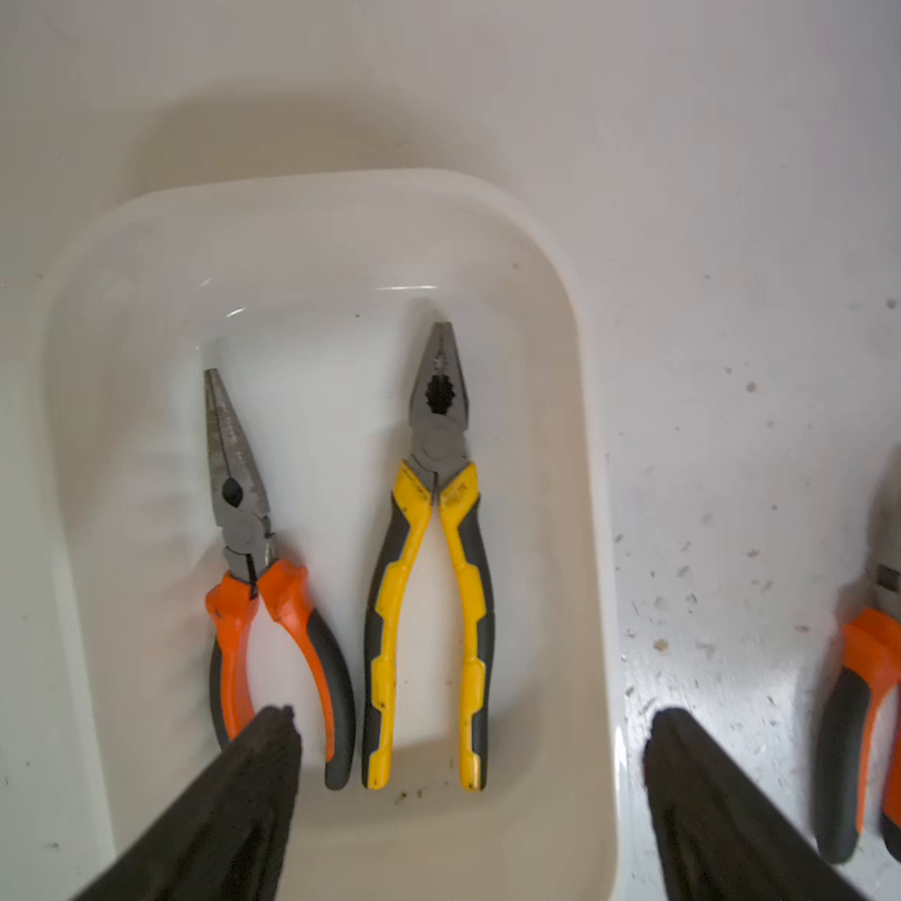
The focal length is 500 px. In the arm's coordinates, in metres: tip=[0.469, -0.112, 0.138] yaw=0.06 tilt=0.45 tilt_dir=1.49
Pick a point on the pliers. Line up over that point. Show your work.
Pliers: at (263, 577)
Where the gripper would land: (456, 578)
Error right in the picture ≈ -0.076 m
Error up in the picture ≈ 0.002 m
Picture right, in the arm's axes = (cos(yaw), sin(yaw)) = (cos(0.06), sin(0.06)) = (0.998, 0.060)
Picture up, in the arm's axes = (-sin(yaw), cos(yaw)) = (-0.060, 0.998)
Move = error right · picture right + error up · picture up = -0.076 · (0.998, 0.060) + 0.002 · (-0.060, 0.998) = (-0.076, -0.003) m
Target = tip + move = (0.469, -0.112) + (-0.076, -0.003) = (0.393, -0.115) m
Length of the move = √((-0.076)² + (-0.003)²) = 0.076 m
Lined up to begin with (within 0.02 m)? 0.076 ≥ 0.02, so no
